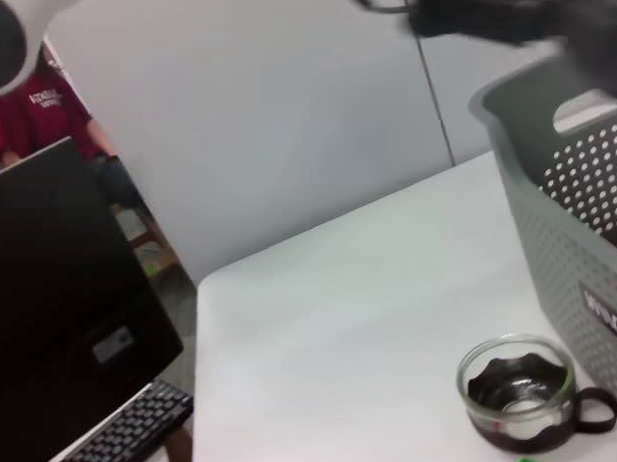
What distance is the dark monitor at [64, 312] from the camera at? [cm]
71.5 centimetres
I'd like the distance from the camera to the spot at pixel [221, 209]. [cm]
78.5 centimetres
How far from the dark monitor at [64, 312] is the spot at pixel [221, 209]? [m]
0.223 metres
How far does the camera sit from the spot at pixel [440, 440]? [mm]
422 millimetres
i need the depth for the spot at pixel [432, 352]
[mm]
501 millimetres
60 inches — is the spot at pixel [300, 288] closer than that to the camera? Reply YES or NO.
YES
